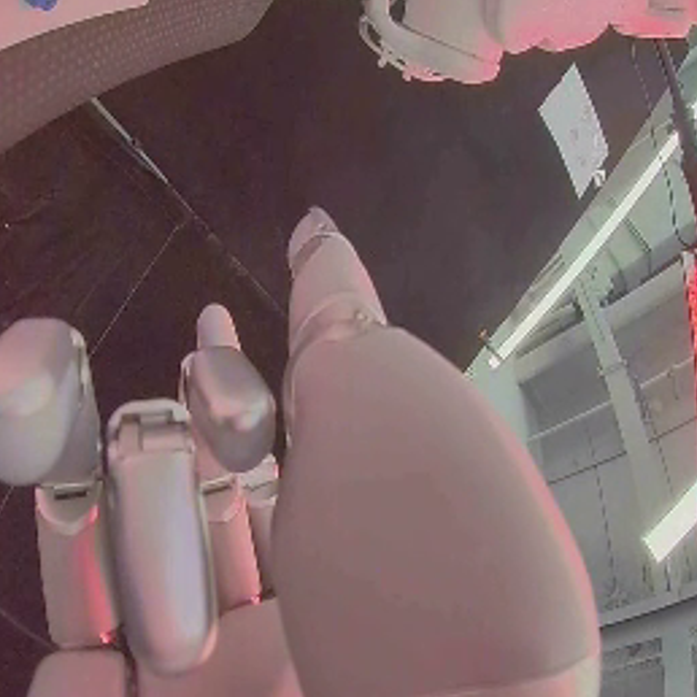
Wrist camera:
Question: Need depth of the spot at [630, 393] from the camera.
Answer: 197.3 cm

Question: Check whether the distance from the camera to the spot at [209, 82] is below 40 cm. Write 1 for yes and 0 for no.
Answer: 0

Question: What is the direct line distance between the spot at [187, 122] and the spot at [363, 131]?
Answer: 48.2 cm

